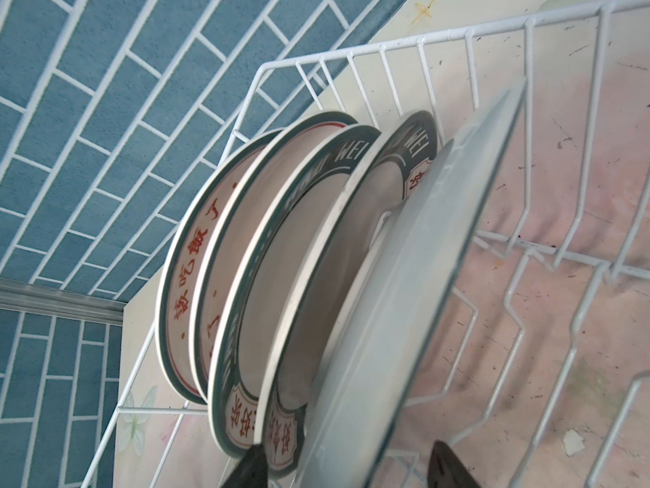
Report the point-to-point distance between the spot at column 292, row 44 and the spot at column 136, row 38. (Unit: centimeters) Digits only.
16.4
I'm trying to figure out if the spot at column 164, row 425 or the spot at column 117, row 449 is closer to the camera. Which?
spot at column 164, row 425
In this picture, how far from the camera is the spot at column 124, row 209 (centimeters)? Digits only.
50.7
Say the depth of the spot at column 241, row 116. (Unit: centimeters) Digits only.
27.5
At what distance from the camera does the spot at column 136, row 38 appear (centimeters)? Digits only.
36.3
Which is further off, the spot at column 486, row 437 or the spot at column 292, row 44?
spot at column 292, row 44
